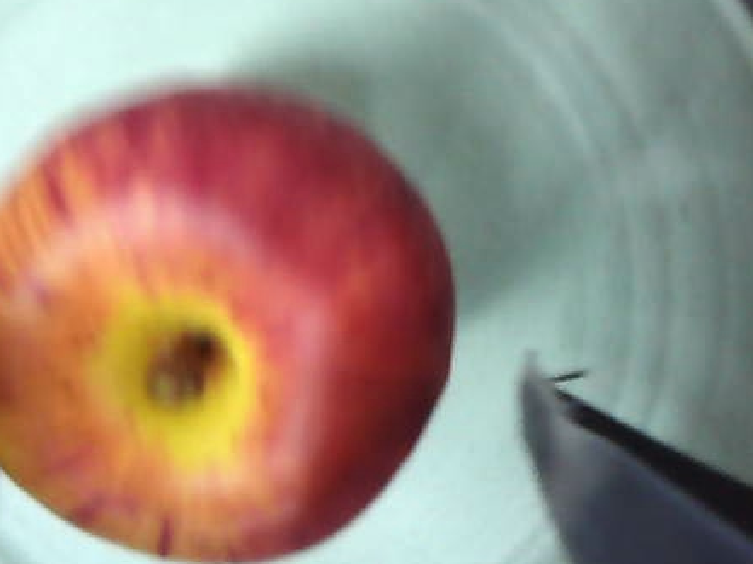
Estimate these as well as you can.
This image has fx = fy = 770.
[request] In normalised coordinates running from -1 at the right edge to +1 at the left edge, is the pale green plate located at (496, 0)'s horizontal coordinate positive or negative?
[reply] Negative
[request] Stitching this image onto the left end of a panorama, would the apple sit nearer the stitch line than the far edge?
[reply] No
